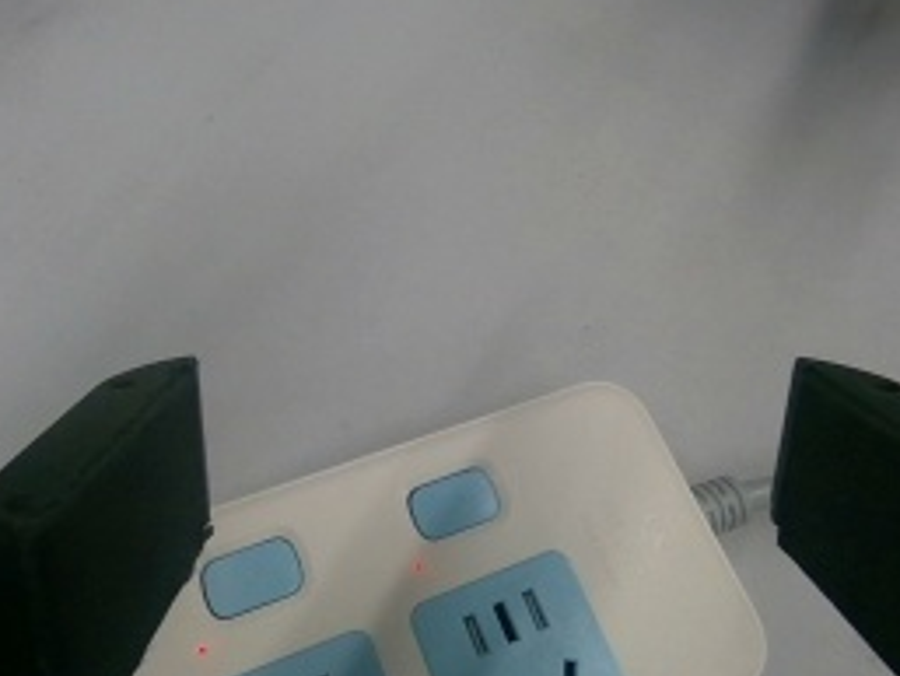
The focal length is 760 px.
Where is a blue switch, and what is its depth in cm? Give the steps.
Location: (453, 502)
Edges: (413, 519), (495, 488)
Size in pixels = sqrt((495 - 413)^2 + (519 - 488)^2) = 88 px
Actual size ≈ 1.8 cm
Depth = focal length * actual size / size in pixels = 760 * 1.8 / 88 = 15.5 cm
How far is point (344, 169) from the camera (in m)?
0.227
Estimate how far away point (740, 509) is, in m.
0.176
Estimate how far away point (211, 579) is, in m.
0.145
